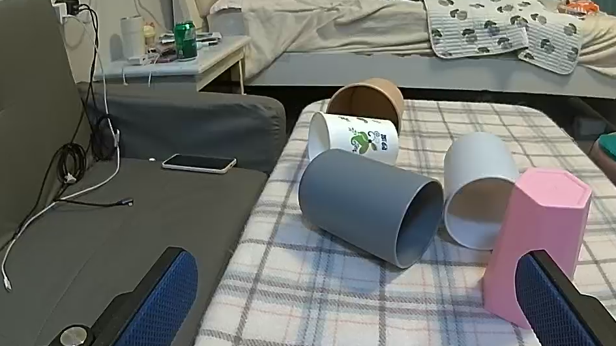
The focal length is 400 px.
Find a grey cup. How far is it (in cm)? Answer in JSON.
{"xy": [370, 216], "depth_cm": 28.3}
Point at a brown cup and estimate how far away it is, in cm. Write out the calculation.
Position in the image: (367, 101)
Opposite edges: (337, 91), (404, 107)
Apparent span = sqrt((404 - 337)^2 + (107 - 91)^2) = 69 px
Real span: about 8.0 cm
Distance from the camera = focal length * real span / apparent span = 400 * 8.0 / 69 = 46.4 cm
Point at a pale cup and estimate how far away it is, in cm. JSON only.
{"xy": [478, 189], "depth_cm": 32.2}
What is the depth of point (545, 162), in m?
0.46
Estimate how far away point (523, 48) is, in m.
1.46
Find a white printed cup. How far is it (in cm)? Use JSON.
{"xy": [354, 137], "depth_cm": 40.3}
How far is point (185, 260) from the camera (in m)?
0.10
